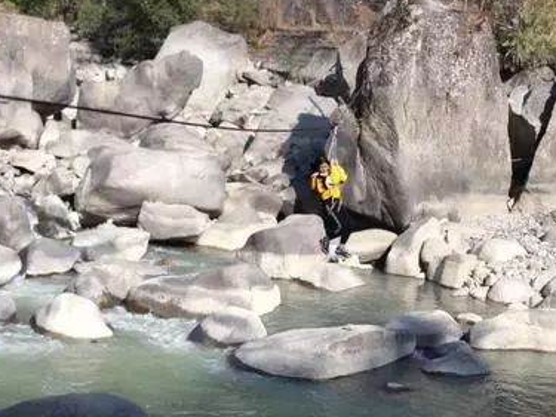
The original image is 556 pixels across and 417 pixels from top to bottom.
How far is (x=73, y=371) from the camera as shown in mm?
10914

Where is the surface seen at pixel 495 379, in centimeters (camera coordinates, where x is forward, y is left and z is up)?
(1122, -211, -165)

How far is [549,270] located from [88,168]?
7.06 meters

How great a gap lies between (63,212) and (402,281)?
4.94 meters

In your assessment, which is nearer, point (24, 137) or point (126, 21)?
point (24, 137)

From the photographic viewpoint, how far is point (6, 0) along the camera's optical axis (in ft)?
96.0

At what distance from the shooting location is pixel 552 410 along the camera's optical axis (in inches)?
408

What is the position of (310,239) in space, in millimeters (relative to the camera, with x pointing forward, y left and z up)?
(15539, -435, -415)

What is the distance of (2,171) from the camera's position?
19.2 m

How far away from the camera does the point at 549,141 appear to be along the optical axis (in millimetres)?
18148

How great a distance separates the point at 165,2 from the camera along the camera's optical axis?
26.6 meters

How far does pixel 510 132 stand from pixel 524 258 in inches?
156

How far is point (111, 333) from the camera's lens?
12.2 meters

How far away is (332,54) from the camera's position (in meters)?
25.3

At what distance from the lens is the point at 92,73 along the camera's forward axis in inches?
1011

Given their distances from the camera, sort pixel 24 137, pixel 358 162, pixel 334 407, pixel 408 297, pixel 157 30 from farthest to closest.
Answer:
pixel 157 30 > pixel 24 137 > pixel 358 162 > pixel 408 297 > pixel 334 407

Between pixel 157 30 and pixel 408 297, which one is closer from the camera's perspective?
pixel 408 297

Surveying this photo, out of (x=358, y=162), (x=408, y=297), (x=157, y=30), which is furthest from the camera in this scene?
(x=157, y=30)

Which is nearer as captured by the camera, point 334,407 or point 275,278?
point 334,407

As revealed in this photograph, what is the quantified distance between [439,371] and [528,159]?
8.27 meters

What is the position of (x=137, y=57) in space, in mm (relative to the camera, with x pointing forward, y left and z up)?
(27083, 3250, 3496)

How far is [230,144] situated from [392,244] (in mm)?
5434

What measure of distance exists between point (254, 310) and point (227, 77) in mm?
11910
